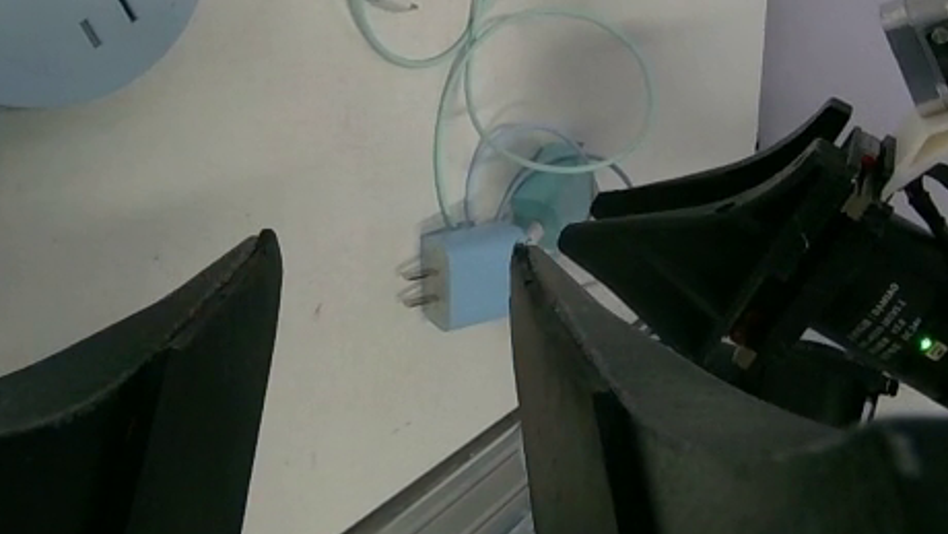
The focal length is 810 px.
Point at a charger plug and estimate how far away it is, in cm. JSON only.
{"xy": [462, 271], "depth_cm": 35.8}
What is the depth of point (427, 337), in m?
0.388
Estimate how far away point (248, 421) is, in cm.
12.5
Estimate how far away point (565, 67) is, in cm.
45.6
